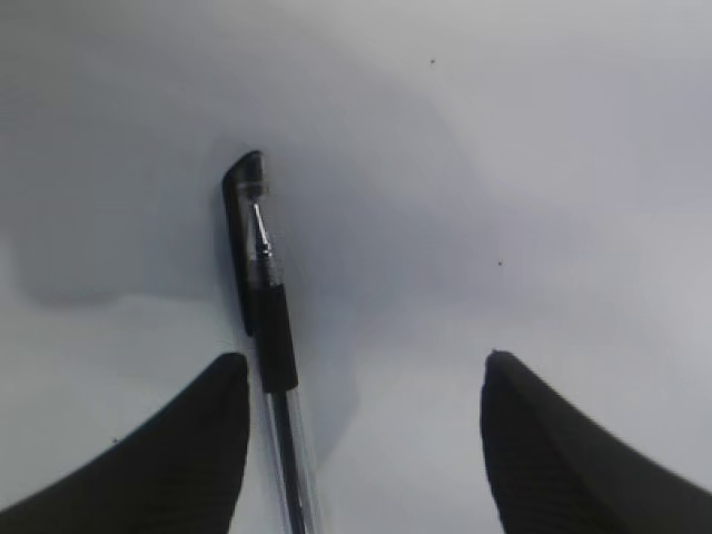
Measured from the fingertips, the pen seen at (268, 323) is five centimetres away.
